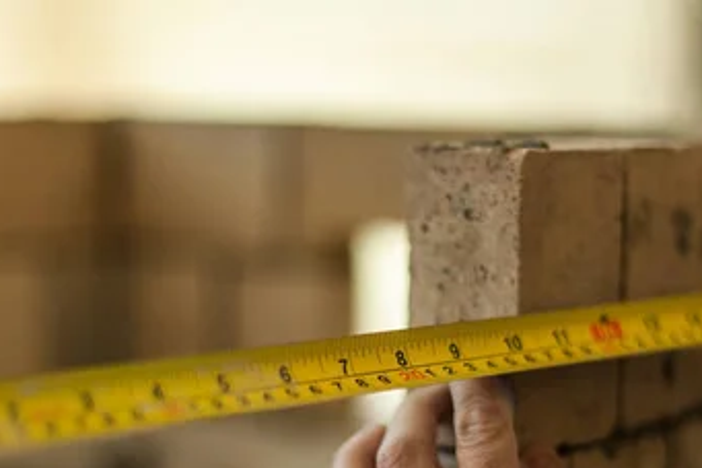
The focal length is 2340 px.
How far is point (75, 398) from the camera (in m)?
0.903
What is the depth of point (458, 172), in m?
1.080
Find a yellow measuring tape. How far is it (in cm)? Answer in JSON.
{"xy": [336, 365], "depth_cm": 97.4}
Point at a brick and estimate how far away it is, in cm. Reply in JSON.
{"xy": [521, 260], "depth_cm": 106.4}
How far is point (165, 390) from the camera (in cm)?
92.7
